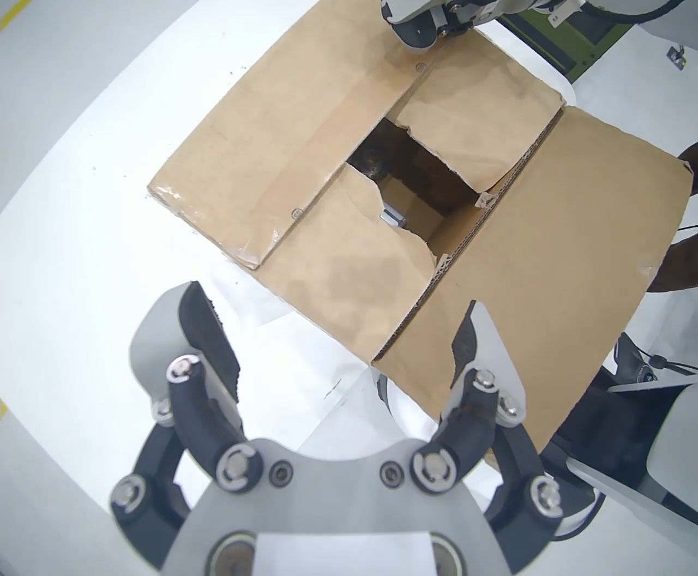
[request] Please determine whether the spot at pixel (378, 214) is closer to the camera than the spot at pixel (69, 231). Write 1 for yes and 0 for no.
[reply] 1
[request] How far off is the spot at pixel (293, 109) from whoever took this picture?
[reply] 21.6 cm
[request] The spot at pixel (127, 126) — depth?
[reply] 38.0 cm
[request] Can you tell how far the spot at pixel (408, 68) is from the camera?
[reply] 22.0 cm
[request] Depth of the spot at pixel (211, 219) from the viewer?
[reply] 20.8 cm
